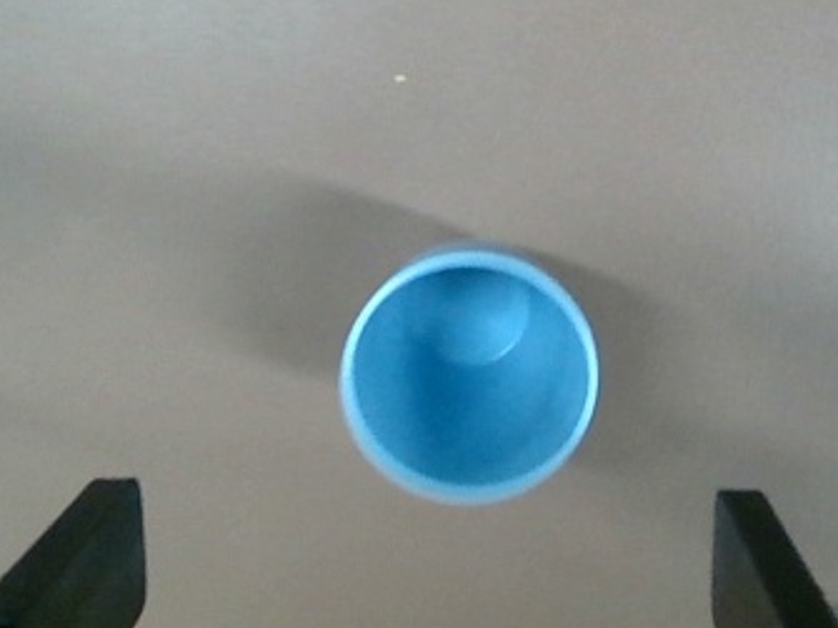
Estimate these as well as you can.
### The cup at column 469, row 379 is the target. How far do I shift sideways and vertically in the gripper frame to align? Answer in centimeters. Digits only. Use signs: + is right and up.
0.1, -4.3

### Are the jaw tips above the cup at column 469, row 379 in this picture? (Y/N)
N

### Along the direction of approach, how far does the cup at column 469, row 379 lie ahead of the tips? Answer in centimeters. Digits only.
23.5

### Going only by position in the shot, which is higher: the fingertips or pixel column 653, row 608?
the fingertips

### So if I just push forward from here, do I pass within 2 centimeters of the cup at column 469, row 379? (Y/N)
N

